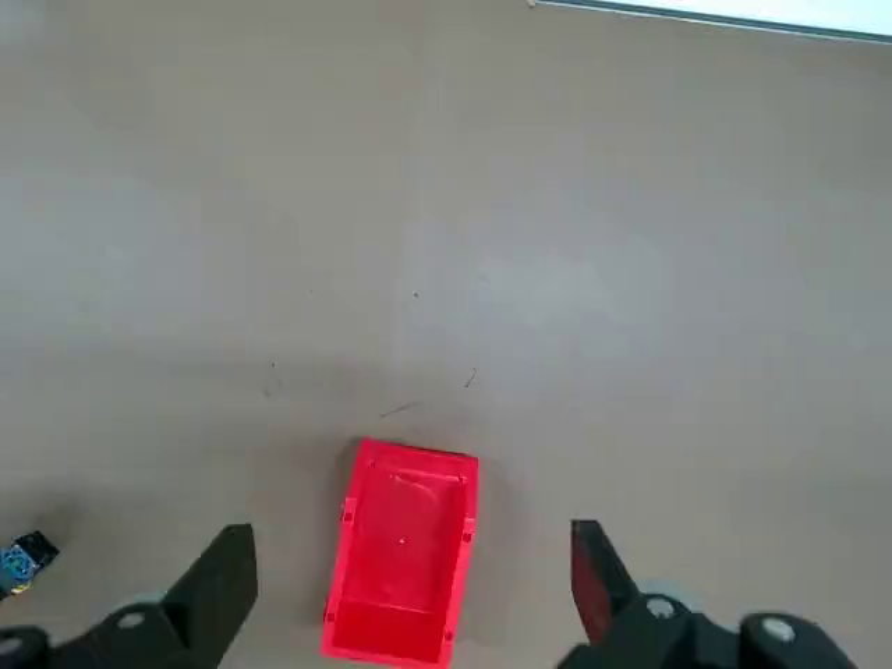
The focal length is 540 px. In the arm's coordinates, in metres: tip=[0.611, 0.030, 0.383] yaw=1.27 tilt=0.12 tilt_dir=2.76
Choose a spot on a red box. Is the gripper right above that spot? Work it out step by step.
Red box: pixel (400, 552)
Going straight down, the gripper lands at: (437, 393)
Offset right in the picture ≈ -0.038 m
Offset up in the picture ≈ -0.156 m
Picture right, in the arm's axes = (cos(yaw), sin(yaw)) = (cos(1.27), sin(1.27)) = (0.296, 0.955)
Picture up, in the arm's axes = (-sin(yaw), cos(yaw)) = (-0.955, 0.296)
Move = offset right * picture right + offset up * picture up = -0.038 * (0.296, 0.955) + (-0.156) * (-0.955, 0.296) = (0.138, -0.082) m
Goal = tip + move = (0.611, 0.030) + (0.138, -0.082) = (0.749, -0.052) m
Distance to move = sqrt(0.138^2 + (-0.082)^2) = 0.161 m
Lined up (within 0.02 m)? 0.161 >= 0.02, so no
